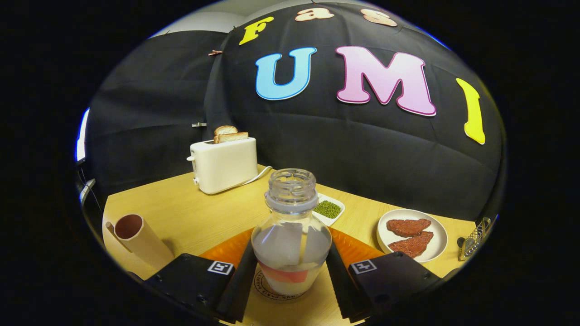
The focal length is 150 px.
**Question:** quick q: the point at (239, 151) farther from cam than the point at (238, 228)?
**Answer:** yes

**Question:** Point to a wooden table, then give the depth in inches. Not visible? Then just say "N/A".
**Answer:** (190, 217), 10.9 inches

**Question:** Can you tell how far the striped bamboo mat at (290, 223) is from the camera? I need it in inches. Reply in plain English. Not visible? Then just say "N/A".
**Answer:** N/A

**Question:** Do you see a bottle anywhere?
**Answer:** yes

